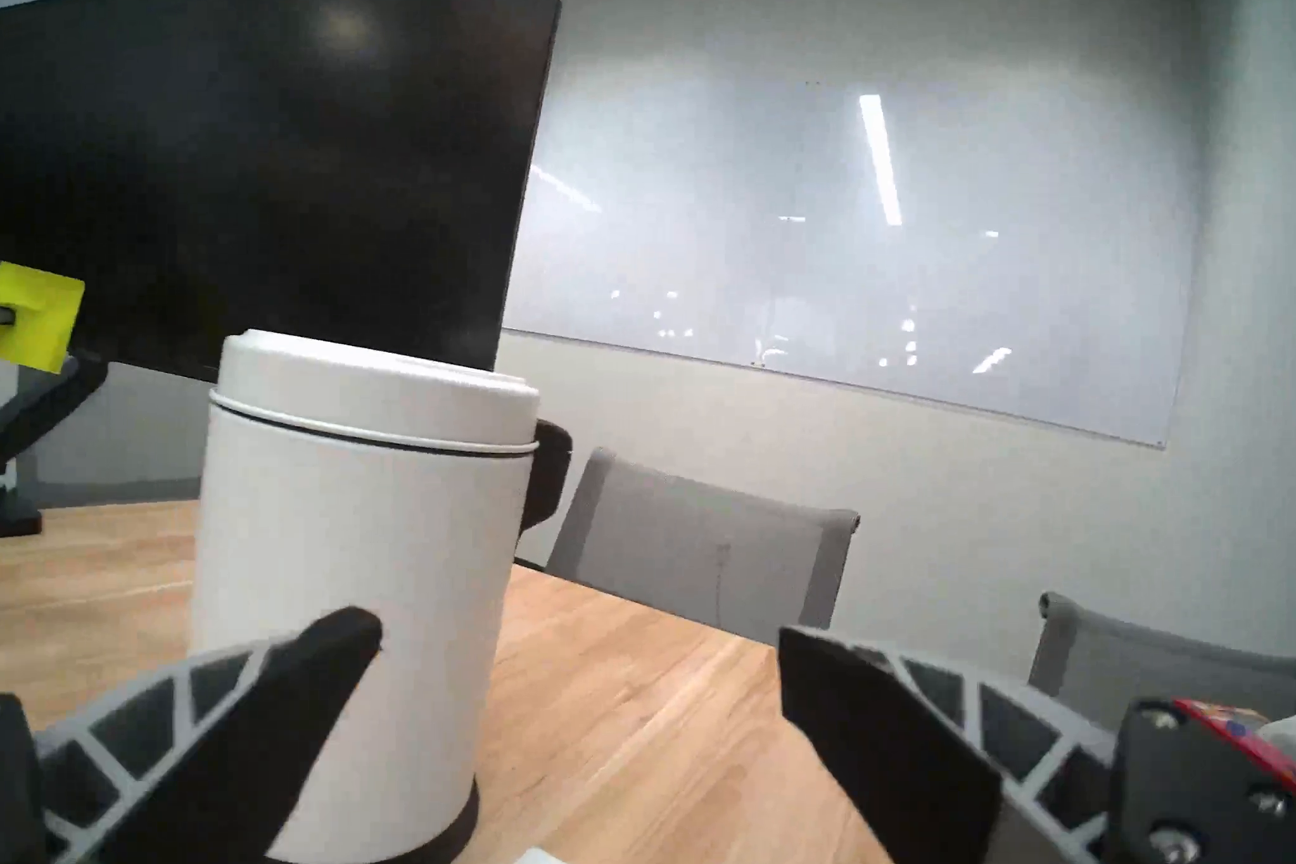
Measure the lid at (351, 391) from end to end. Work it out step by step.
True size ≈ 14.8 cm
Edges: (219, 368), (535, 424)
Apparent size = √((535 − 219)² + (424 − 368)²) = 321 px
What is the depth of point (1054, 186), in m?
1.89
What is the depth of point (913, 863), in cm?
7.2
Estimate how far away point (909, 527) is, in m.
2.15
